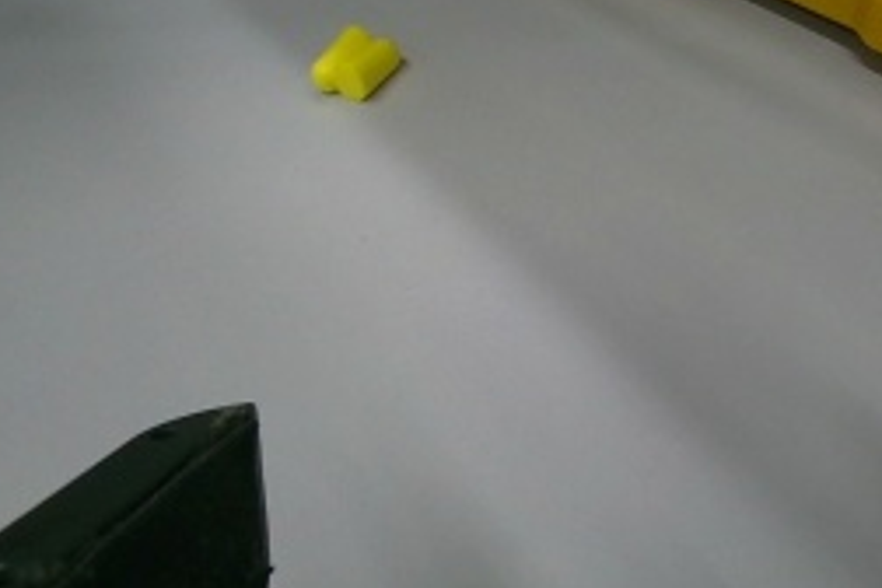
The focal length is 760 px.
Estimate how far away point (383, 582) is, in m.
0.148
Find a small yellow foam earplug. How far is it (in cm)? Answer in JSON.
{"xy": [355, 64], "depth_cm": 24.5}
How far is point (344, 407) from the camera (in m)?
0.175
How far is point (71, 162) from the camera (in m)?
0.249
